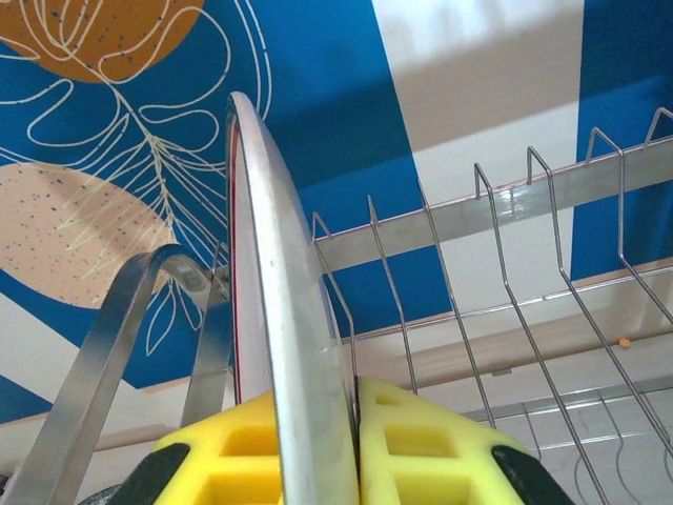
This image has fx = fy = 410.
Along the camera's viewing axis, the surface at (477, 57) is 27 cm out.
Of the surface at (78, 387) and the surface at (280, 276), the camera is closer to the surface at (280, 276).
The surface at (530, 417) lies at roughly 43 cm from the camera.
